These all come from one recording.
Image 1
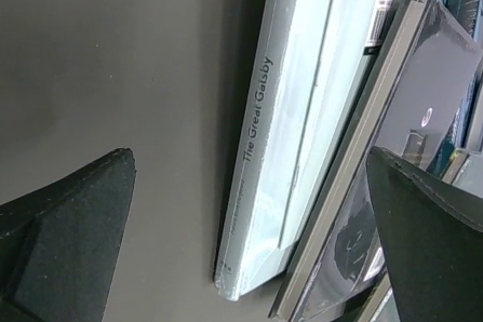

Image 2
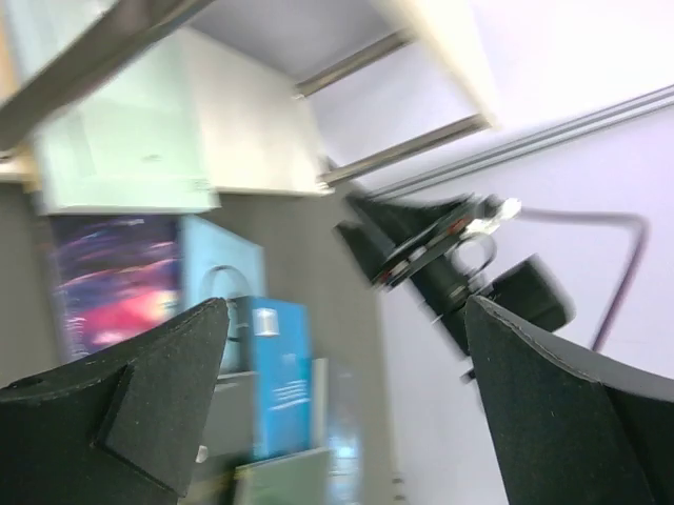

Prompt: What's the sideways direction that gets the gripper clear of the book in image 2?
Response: right

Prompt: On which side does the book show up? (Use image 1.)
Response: right

